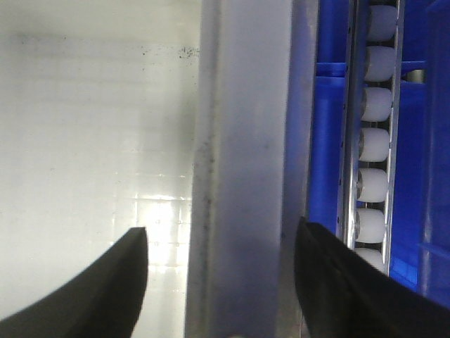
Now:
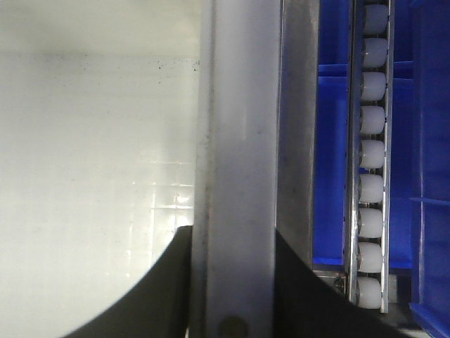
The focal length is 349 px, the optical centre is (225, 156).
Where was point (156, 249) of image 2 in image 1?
hidden
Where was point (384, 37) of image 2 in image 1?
[391, 45]
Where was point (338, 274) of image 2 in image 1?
hidden
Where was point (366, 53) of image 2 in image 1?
[370, 64]
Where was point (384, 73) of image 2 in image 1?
[389, 89]
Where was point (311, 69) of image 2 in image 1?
[305, 84]
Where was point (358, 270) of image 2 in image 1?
hidden
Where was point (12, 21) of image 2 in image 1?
out of view
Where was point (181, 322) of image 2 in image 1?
on the gripper
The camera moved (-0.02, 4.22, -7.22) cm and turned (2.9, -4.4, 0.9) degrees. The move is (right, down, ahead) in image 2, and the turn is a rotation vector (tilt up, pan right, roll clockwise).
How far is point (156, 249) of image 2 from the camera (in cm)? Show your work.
Same point in image 1: hidden, so can't triangulate
Depth ≈ 29.5 cm
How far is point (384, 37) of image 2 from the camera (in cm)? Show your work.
Same point in image 1: (391, 45)
Lens distortion: small
With the camera's turn undone = (391, 45) rotated by (-2.9, 4.4, -0.9) degrees = (421, 57)
Disparity in x = 421 - 384 = 37 px
Pixels from centre = 421 - 225 = 196 px
Depth = (focal length × move right - pixels from centre × move ahead) / disparity = (349 × (-0.02) - 196 × (-7.22)) / 37 = (-6.98 - (-1415.12)) / 37 = 1408.14 / 37 = 38.1 cm
